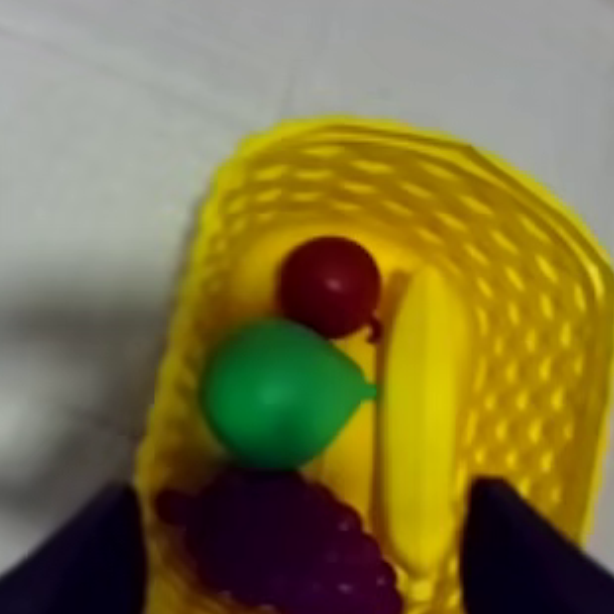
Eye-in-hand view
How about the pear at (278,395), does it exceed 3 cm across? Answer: Yes
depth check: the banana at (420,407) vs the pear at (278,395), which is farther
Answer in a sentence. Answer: For the banana at (420,407) versus the pear at (278,395), the deeper object is the banana.
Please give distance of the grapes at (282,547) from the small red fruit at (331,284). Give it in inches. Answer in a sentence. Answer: The real-world distance between the grapes at (282,547) and the small red fruit at (331,284) is approximately 4.5 in.
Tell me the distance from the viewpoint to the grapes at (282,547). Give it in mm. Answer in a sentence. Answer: The distance between the lens and the grapes at (282,547) is 303 mm.
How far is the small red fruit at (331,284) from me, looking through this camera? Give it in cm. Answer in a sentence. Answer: In camera coordinates, the small red fruit at (331,284) has a depth of 33.4 cm.
